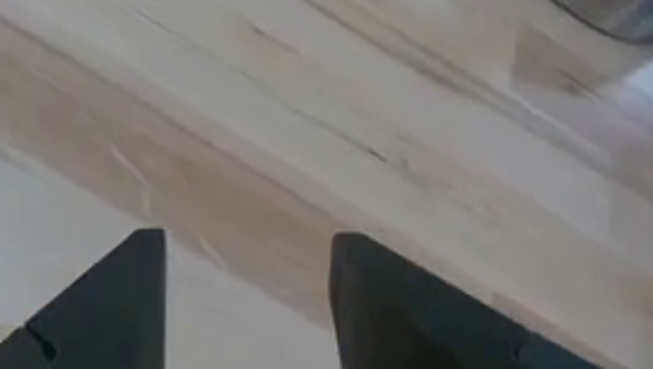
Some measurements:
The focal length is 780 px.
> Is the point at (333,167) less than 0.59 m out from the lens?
Yes.
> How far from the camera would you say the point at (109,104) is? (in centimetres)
Roughly 22.1 cm.
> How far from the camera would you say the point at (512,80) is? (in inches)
Roughly 12.7 in.
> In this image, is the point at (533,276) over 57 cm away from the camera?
No.
